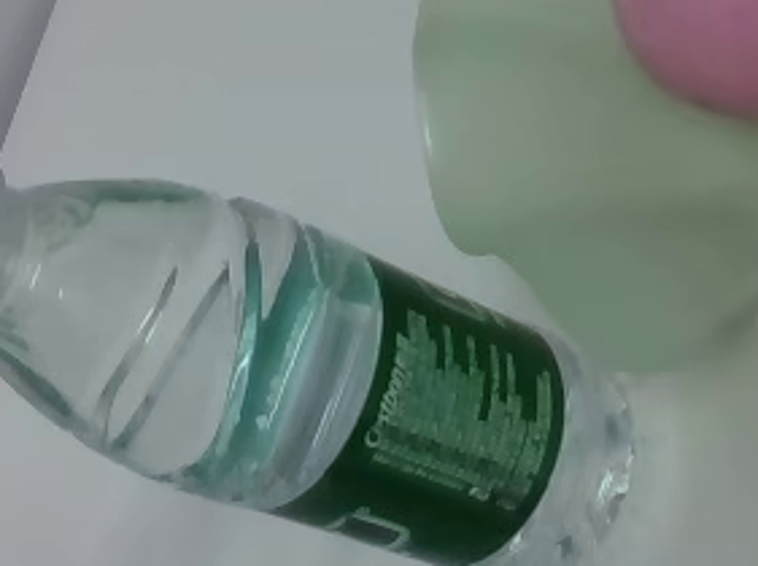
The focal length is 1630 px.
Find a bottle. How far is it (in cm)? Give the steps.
Pixel: (263, 367)
Endpoints: (182, 490), (275, 211)
Apparent span = sqrt((275 - 182)^2 + (490 - 211)^2) = 294 px
Physical span: about 5.8 cm
Depth = focal length * physical span / apparent span = 1630 * 5.8 / 294 = 32.2 cm
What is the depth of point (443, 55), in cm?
39.2
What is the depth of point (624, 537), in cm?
37.1
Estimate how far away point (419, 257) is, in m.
0.466
